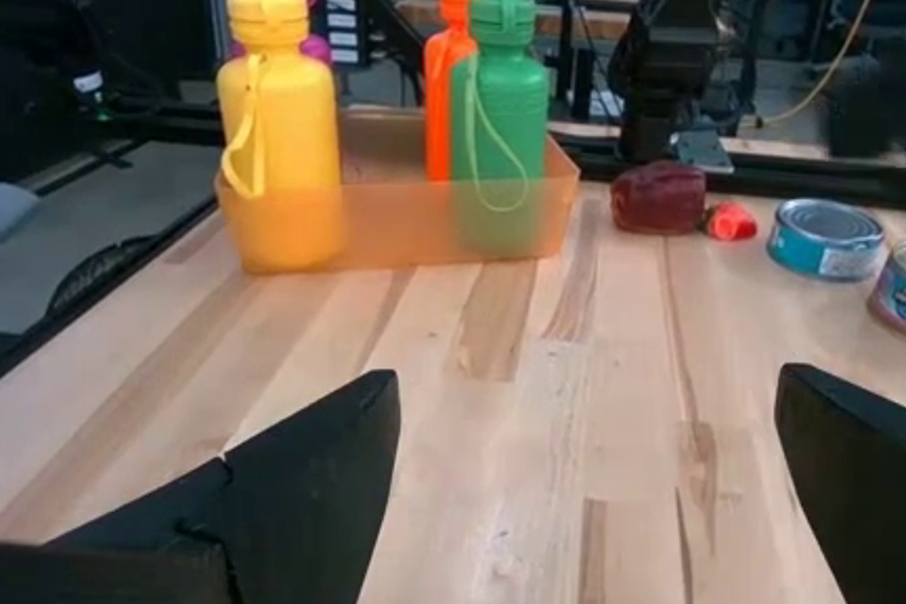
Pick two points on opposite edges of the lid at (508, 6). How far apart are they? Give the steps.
Physical size ≈ 4.3 cm
Endpoints: (470, 6), (533, 6)
Apparent size = 533 − 470 = 63 px
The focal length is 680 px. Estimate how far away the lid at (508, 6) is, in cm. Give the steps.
Depth = focal length × physical size ÷ apparent size = 680 × 4.3 ÷ 63 = 46.4 cm
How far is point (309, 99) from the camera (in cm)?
44.8
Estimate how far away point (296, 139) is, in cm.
45.2
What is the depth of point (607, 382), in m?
0.399
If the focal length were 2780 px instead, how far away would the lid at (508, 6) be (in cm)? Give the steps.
Depth = focal length × physical size ÷ apparent size = 2780 × 4.3 ÷ 63 = 189.7 cm
